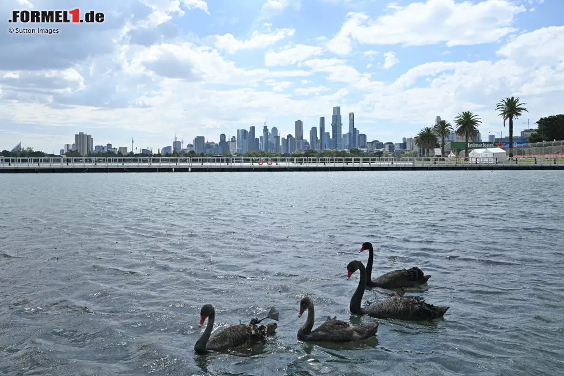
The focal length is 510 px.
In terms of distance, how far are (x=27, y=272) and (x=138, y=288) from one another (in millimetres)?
3396

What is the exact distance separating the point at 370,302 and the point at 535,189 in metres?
35.8

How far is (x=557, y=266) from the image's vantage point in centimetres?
1261

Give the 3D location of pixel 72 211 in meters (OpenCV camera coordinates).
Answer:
(-10.75, 1.21, 26.44)

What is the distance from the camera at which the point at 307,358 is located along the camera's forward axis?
24.8 ft

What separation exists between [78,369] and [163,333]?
1600mm

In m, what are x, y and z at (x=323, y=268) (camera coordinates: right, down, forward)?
(1.02, 1.99, 12.77)

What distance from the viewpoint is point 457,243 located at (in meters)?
16.1

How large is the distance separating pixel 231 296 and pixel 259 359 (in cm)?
286

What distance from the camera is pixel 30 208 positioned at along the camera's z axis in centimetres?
2802

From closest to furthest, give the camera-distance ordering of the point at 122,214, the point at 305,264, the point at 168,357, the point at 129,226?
the point at 168,357, the point at 305,264, the point at 129,226, the point at 122,214

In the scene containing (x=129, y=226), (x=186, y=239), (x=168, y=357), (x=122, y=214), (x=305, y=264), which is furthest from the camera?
(x=122, y=214)

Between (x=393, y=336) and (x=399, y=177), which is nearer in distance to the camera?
(x=393, y=336)

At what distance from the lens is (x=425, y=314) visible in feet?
29.5

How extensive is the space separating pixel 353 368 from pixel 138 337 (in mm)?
3462

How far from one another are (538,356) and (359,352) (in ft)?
8.40

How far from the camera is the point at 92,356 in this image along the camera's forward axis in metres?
7.54

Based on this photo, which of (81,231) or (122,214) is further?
(122,214)

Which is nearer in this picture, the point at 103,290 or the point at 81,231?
the point at 103,290

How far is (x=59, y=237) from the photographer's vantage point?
58.1ft

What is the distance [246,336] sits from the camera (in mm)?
7824

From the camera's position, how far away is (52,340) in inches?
319

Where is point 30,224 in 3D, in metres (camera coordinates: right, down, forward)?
(-10.37, 1.50, 21.22)
